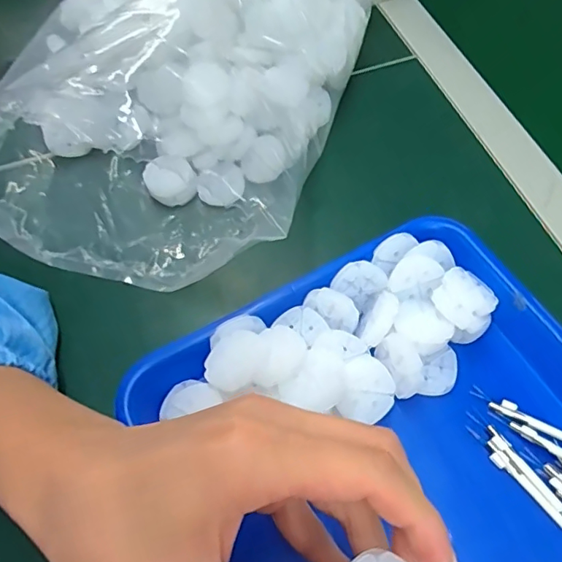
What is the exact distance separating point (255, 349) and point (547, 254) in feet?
0.754

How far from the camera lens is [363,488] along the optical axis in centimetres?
15.8

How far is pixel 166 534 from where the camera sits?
6.67 inches

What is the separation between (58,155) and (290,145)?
0.193 m

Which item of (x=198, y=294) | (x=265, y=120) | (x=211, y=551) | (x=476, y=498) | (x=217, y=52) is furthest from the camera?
(x=217, y=52)

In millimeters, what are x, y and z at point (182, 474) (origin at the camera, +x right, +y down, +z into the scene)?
(-31, 63, 166)

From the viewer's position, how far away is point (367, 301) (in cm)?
31.8

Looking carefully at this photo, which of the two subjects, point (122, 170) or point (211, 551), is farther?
point (122, 170)

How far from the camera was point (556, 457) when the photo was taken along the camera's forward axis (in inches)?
10.60

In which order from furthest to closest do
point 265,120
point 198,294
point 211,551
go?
point 265,120
point 198,294
point 211,551

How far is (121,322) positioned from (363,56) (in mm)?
306

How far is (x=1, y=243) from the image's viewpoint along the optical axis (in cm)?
37.8

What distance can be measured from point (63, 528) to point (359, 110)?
365mm

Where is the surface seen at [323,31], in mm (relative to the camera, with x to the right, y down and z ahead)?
(36, -202, 409)

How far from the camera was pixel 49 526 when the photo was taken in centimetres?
18.7

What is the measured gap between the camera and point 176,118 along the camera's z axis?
1.329ft

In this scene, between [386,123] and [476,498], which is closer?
[476,498]

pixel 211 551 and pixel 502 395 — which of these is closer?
pixel 211 551

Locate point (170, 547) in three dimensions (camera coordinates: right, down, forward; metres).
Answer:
(-0.036, 0.088, 0.169)

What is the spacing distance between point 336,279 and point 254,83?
0.577 ft

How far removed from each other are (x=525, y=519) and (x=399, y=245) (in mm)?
167

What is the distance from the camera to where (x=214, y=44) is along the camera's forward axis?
0.429 meters

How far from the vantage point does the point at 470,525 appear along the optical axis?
0.263 m
